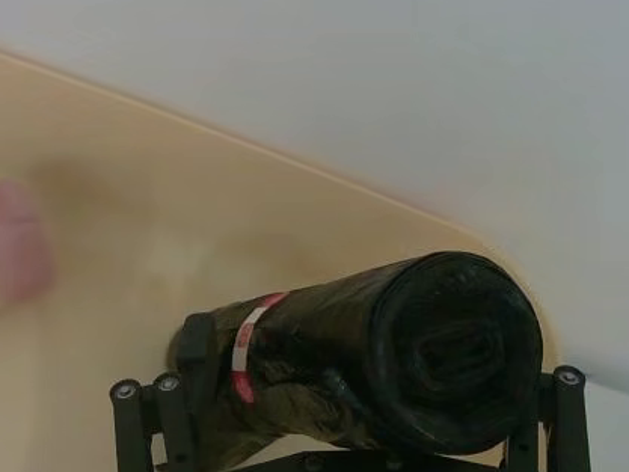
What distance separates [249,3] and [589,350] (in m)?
0.247

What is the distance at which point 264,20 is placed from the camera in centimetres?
19.3

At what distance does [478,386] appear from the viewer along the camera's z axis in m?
0.100

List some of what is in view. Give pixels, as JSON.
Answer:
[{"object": "garbage bag", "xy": [397, 355]}]

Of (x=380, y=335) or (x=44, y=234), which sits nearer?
(x=380, y=335)

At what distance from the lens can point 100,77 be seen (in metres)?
0.223

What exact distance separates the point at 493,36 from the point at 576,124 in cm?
4.4

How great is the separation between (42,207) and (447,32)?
0.183 metres

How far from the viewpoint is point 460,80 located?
0.195m

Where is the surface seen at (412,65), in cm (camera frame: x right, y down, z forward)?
(3.3, -5.7, 19.5)

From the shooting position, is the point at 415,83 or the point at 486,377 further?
the point at 415,83

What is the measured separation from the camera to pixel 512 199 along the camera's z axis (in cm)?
23.2

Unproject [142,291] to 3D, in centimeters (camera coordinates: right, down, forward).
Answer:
(-7.4, 2.4, 25.9)

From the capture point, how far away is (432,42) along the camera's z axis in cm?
18.6

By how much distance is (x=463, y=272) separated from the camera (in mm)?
100

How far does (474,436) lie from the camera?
0.097 meters

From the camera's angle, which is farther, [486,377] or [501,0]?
[501,0]

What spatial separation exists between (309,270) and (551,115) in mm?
128
